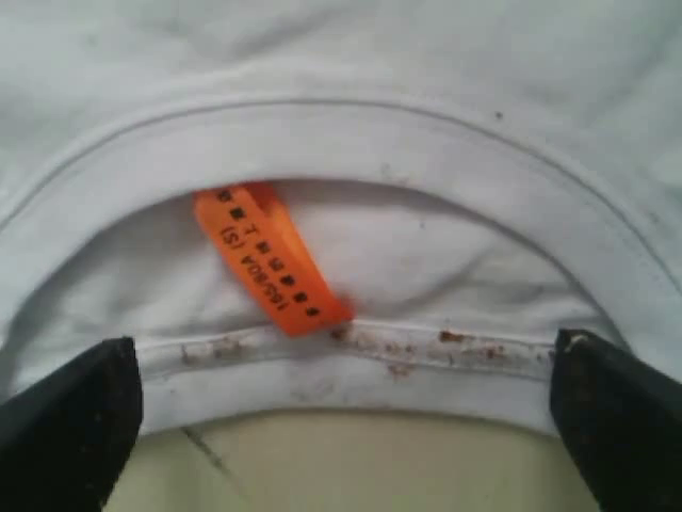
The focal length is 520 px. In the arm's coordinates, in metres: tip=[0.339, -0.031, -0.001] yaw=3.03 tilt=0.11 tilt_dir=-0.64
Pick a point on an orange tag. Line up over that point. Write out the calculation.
Orange tag: pixel (245, 219)
Spot straight below the gripper: (350, 340)
Gap right in the picture ≈ -0.024 m
Gap up in the picture ≈ 0.033 m
Picture right, in the arm's axes = (cos(yaw), sin(yaw)) = (cos(3.03), sin(3.03)) = (-0.994, 0.111)
Picture up, in the arm's axes = (-sin(yaw), cos(yaw)) = (-0.111, -0.994)
Move = gap right × picture right + gap up × picture up = -0.024 × (-0.994, 0.111) + 0.033 × (-0.111, -0.994) = (0.020, -0.035) m
New position = tip + move = (0.339, -0.031) + (0.020, -0.035) = (0.359, -0.066) m
Distance to move = √(0.020² + (-0.035)²) = 0.040 m
Lined up before the move (within 0.02 m)? 0.040 ≥ 0.02, so no
